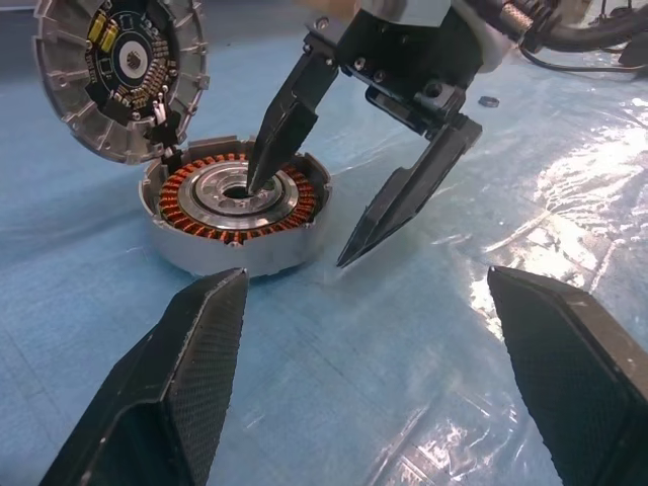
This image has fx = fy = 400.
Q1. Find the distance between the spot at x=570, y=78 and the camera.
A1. 52.4 centimetres

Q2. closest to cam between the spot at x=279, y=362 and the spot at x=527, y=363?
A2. the spot at x=527, y=363

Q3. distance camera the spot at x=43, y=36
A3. 15.0 centimetres

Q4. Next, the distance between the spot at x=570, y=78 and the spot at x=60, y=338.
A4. 62.0 centimetres

